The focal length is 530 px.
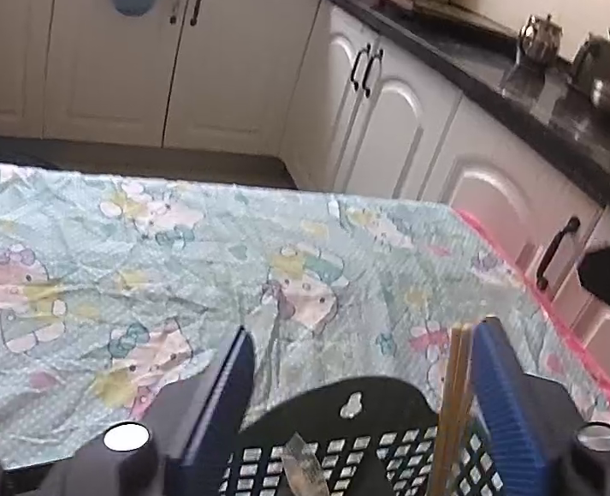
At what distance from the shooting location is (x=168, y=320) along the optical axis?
45.1cm

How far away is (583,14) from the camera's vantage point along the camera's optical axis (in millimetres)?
1223

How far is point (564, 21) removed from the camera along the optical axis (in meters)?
1.30

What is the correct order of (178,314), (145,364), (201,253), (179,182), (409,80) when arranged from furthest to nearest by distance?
(409,80), (179,182), (201,253), (178,314), (145,364)

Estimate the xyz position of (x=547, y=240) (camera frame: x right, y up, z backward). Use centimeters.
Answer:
(35.8, 0.8, -72.7)

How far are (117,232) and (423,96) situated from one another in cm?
73.4

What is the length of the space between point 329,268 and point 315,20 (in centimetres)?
124.3

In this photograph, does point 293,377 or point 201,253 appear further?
point 201,253

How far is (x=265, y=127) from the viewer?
1.77 metres

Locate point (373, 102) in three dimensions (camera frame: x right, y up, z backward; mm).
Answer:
(163, 352, -1239)

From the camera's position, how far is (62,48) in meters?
1.39

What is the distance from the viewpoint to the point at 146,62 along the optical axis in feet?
4.93

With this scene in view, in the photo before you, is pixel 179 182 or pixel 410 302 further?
pixel 179 182

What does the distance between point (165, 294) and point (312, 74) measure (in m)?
1.26

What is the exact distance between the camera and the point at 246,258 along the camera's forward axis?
0.55 meters

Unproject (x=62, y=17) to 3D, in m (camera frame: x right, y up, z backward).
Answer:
(-0.731, 0.656, -1.329)

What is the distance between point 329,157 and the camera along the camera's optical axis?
147.9 centimetres

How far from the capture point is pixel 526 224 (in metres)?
0.77

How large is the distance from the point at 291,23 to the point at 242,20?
15.8 centimetres

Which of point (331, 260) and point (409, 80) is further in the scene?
point (409, 80)

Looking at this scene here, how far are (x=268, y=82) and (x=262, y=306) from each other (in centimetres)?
131.3

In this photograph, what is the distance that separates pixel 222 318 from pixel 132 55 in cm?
127.4

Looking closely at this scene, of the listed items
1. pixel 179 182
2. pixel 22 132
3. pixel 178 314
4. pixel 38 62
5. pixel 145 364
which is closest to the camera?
pixel 145 364
